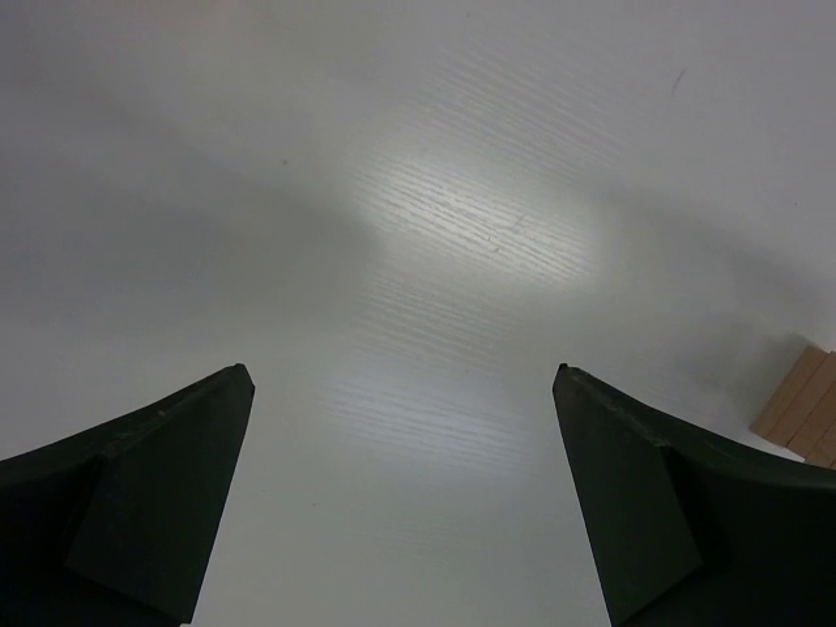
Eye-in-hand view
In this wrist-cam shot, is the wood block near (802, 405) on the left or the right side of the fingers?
right
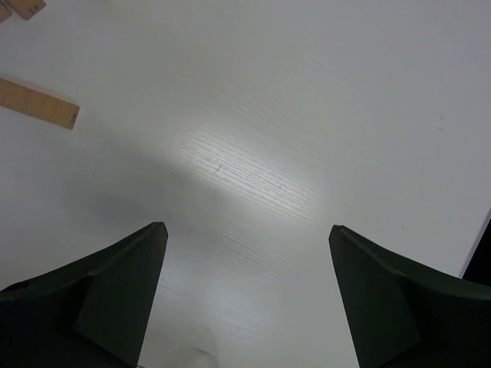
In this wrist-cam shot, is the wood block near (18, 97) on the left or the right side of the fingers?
left
